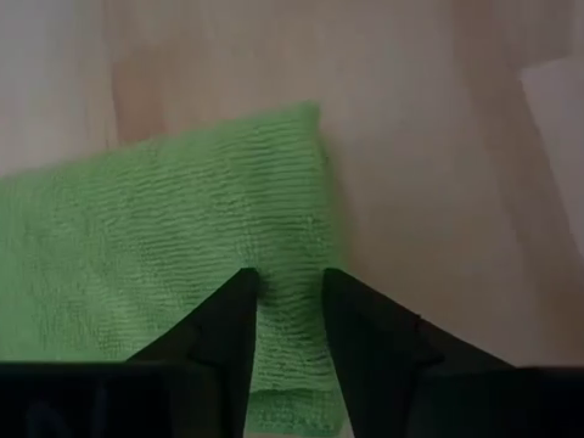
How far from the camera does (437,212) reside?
12.9 cm

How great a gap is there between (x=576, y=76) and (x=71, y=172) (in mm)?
166

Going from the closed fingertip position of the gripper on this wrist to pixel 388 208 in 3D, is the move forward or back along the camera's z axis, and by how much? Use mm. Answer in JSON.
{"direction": "forward", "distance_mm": 23}

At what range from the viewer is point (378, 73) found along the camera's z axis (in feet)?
0.444

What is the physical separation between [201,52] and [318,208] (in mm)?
84

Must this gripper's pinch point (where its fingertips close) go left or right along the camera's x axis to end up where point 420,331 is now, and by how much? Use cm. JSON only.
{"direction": "right", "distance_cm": 2.1}

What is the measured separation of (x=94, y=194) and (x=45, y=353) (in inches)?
2.67

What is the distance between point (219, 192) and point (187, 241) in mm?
20

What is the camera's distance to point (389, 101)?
134mm

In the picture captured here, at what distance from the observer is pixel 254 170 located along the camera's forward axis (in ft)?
0.386

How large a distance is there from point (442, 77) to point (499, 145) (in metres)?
0.028

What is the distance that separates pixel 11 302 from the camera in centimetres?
14.9

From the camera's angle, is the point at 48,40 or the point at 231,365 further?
the point at 48,40

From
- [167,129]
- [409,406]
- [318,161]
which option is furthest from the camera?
[167,129]

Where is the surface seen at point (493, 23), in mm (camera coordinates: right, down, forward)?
(62, -61, 128)

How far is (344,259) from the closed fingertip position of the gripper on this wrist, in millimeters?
31

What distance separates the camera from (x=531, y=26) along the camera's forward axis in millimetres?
125

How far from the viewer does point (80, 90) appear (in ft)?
0.543

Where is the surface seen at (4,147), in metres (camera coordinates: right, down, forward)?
(-0.137, -0.034, 0.175)

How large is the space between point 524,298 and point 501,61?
7.3 cm

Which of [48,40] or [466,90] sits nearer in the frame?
[466,90]

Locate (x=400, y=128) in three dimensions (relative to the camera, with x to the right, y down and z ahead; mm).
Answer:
(35, -30, 133)

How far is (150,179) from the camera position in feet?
0.416

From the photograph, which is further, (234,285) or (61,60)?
(61,60)

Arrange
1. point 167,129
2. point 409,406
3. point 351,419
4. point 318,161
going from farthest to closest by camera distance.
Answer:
point 167,129 > point 318,161 > point 351,419 > point 409,406

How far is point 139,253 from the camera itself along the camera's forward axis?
0.131 metres

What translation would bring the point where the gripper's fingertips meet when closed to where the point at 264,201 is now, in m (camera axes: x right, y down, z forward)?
(-0.010, -0.025, 0.007)
